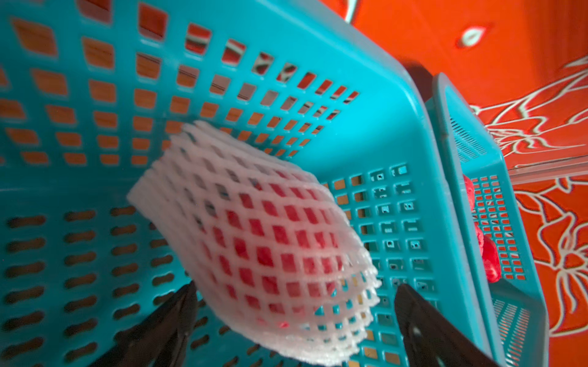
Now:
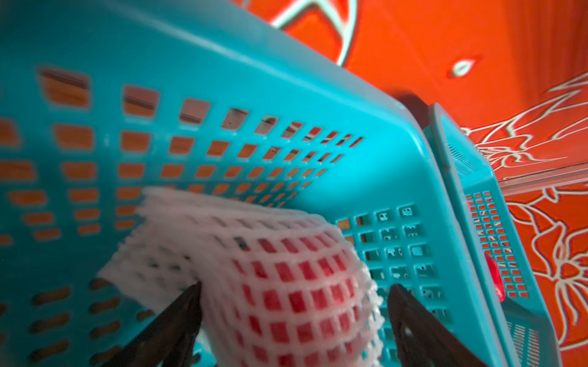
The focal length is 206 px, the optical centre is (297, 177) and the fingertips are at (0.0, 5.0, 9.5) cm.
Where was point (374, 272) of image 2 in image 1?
[365, 228]
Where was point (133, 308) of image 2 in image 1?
[147, 236]
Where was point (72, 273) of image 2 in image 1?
[96, 199]
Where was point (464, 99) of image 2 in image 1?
[474, 73]
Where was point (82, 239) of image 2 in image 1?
[104, 169]
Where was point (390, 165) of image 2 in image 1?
[386, 125]
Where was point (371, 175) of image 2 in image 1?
[367, 135]
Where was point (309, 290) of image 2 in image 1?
[293, 230]
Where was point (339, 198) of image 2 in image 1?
[337, 159]
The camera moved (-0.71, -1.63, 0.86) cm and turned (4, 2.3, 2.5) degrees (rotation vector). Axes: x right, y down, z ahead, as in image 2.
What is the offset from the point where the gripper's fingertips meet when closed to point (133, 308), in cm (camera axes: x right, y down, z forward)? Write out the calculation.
Match in image 1: (147, 236)
Lens distortion: small, but non-square pixels can throw off triangulation
Depth by eye ≈ 9.7 cm
Right of the camera ≈ -7.7 cm
Down from the camera ≈ 5.8 cm
From the fingertips = (right, down, depth) - fingertips = (-7.7, 5.8, 9.7) - (0.0, 5.0, 9.5) = (-7.7, 0.8, 0.2) cm
Between the fingers? no
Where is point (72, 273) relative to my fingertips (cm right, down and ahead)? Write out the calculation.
Match in image 1: (96, 199)
Lens distortion: small, but non-square pixels can throw off triangulation
Depth by eye ≈ 8.3 cm
Right of the camera ≈ -9.1 cm
Down from the camera ≈ 3.6 cm
From the fingertips = (right, down, depth) - fingertips = (-9.1, 3.6, 8.3) - (0.0, 5.0, 9.5) = (-9.1, -1.4, -1.2) cm
Between the fingers? no
